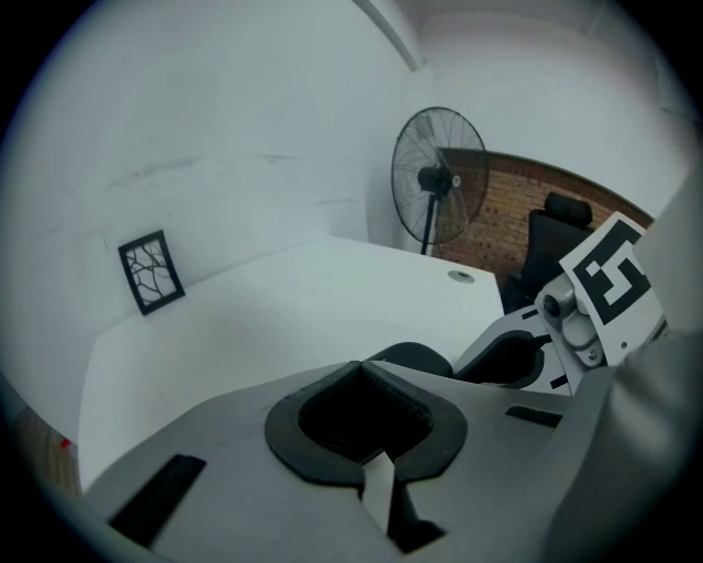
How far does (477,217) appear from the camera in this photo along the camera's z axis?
128.0cm

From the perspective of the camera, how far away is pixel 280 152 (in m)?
0.387

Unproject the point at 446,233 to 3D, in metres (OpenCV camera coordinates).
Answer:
(0.671, -0.344, 1.099)

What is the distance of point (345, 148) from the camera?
1.871 ft

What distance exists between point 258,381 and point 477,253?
1871 millimetres

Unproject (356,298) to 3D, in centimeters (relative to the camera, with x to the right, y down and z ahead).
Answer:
(0.3, 3.2, 29.4)

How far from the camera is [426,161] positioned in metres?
0.752

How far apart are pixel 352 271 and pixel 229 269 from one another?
32.4cm

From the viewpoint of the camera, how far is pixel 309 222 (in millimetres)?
559

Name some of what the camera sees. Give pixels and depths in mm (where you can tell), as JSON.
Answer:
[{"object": "case", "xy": [411, 359]}, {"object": "standing fan", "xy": [438, 180], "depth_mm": 740}]

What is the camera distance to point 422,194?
0.884m

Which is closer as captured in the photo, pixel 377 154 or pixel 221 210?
pixel 221 210

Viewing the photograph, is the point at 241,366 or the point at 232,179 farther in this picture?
the point at 232,179

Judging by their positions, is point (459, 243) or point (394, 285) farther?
point (459, 243)

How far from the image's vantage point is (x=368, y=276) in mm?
361

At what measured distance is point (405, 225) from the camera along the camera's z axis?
30.84 inches

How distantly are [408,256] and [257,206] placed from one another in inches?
17.71

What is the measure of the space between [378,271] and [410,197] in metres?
0.622
